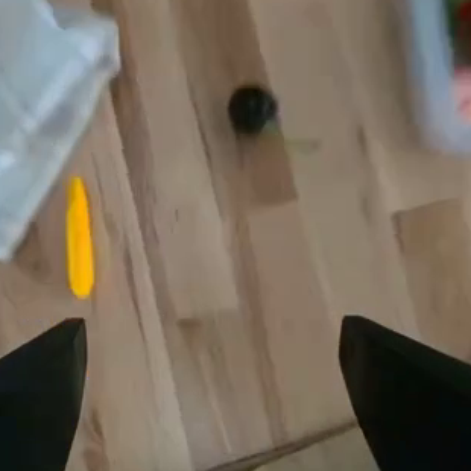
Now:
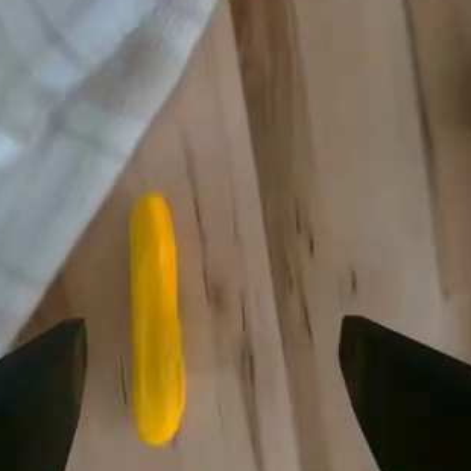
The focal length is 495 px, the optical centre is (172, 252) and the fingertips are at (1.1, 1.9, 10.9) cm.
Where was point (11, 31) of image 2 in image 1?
[8, 106]
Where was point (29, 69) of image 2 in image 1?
[17, 122]
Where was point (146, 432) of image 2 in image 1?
[75, 290]
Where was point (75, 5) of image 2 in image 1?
[36, 94]
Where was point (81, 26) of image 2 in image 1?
[37, 103]
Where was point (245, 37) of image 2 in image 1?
[119, 108]
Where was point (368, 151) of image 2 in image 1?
[178, 152]
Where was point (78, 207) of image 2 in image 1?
[41, 184]
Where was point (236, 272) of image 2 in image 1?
[119, 214]
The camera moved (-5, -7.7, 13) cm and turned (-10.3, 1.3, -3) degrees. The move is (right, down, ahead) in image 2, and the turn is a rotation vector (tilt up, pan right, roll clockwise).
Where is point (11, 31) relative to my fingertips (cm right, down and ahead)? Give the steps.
Match in image 1: (8, 106)
Lens distortion: small
Without the rotation = (8, 106) rotated by (10.3, -1.3, 3) degrees = (-7, -9)
Disparity in y = -9 - 31 = -40 px
Pixels from centre = -9 - 252 = -261 px
Depth = (focal length * move down - pixels from centre * move ahead) / disparity = (495 * (-7.7) - (-261) * 13) / (-40) = (-3811.5 - (-3393)) / (-40) = -418.5 / (-40) = 10.5 cm
Right of the camera = (x - centre x) * depth / focal length = (11 - 172) * 10.5 / 495 = -3.4 cm
Down from the camera = (y - centre y) * depth / focal length = (31 - 252) * 10.5 / 495 = -4.7 cm
Offset = (right, down, depth) - fingertips = (-3.4, -4.7, 10.5) - (1.1, 1.9, 10.9) = (-4.5, -6.6, -0.4) cm
Would closing now pinch that exact spot? no
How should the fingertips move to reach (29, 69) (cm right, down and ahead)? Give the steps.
Match in image 1: (17, 122)
Lens distortion: small
Without the rotation = (17, 122) rotated by (10.3, -1.3, 3) degrees = (3, 10)
Disparity in y = 10 - 69 = -59 px
Pixels from centre = 10 - 252 = -242 px
Depth = (focal length * move down - pixels from centre * move ahead) / disparity = (495 * (-7.7) - (-242) * 13) / (-59) = (-3811.5 - (-3146)) / (-59) = -665.5 / (-59) = 11.3 cm
Right of the camera = (x - centre x) * depth / focal length = (29 - 172) * 11.3 / 495 = -3.3 cm
Down from the camera = (y - centre y) * depth / focal length = (69 - 252) * 11.3 / 495 = -4.2 cm
Offset = (right, down, depth) - fingertips = (-3.3, -4.2, 11.3) - (1.1, 1.9, 10.9) = (-4.4, -6.1, 0.4) cm
Would closing now pinch that exact spot? no
